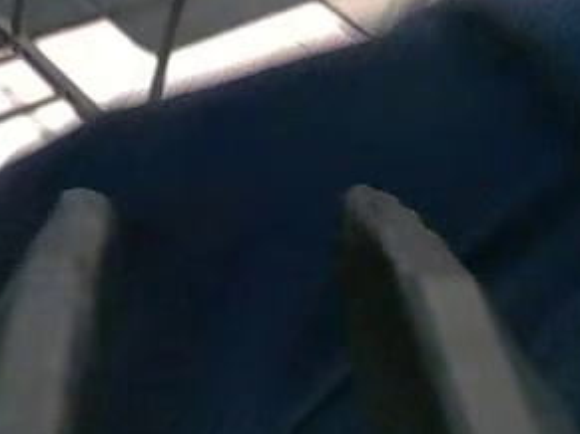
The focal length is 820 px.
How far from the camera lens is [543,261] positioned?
0.111m

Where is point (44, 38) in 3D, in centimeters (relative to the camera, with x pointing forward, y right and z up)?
(130.0, -41.2, 30.1)

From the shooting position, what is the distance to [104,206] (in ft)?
0.312

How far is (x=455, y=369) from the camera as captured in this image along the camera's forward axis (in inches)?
2.95

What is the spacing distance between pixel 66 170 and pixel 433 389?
0.180 ft

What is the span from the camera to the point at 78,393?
0.071m

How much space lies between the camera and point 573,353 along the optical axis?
112 mm

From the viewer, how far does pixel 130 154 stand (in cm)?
10.3

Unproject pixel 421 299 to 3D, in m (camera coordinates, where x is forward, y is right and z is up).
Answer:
(0.081, 0.012, -0.008)

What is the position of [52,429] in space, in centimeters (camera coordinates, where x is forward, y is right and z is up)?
(6.7, -2.0, -1.7)

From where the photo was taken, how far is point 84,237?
0.285 feet

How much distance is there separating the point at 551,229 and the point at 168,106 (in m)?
0.052

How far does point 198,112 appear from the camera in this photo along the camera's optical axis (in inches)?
4.06

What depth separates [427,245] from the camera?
0.089 meters
